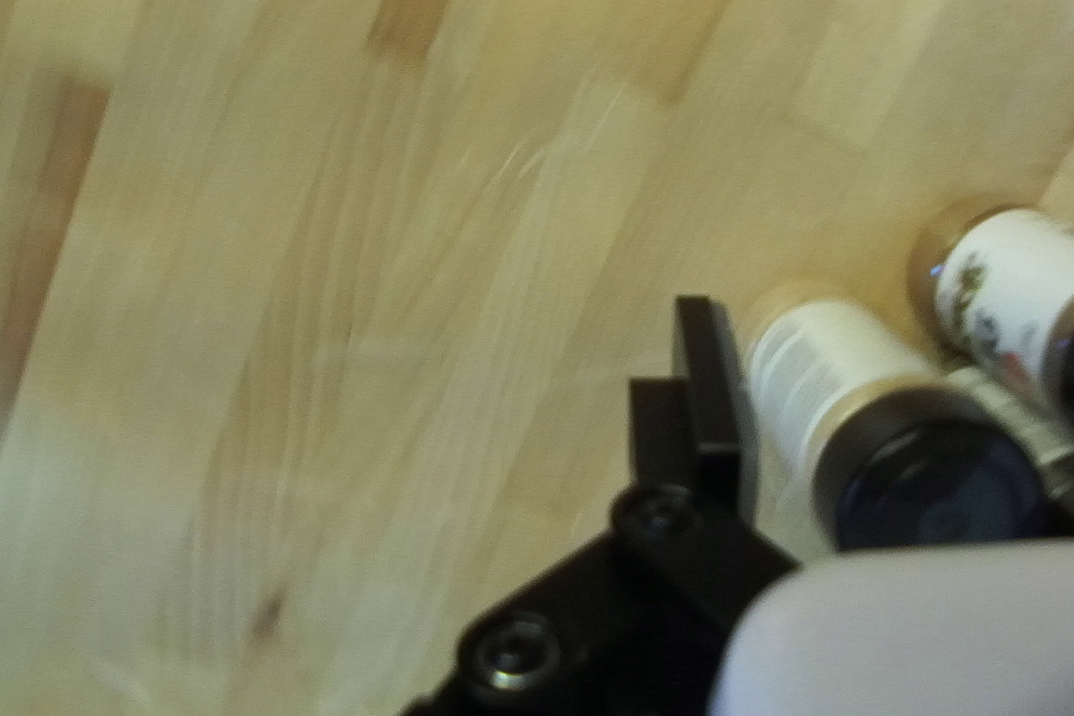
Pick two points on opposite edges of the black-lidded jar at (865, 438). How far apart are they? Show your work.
Real size ~ 3.8 cm
Opposite edges: (798, 479), (950, 387)
Size in the image = sqrt((950 - 798)**2 + (479 - 387)**2) = 178 px
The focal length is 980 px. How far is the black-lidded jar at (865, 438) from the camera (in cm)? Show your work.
Depth = focal length * real size / size in the image = 980 * 3.8 / 178 = 20.9 cm
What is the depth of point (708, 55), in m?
0.272
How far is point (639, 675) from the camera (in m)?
0.103
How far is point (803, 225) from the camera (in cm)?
28.9
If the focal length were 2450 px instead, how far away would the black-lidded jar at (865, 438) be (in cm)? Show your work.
Depth = focal length * real size / size in the image = 2450 * 3.8 / 178 = 52.3 cm
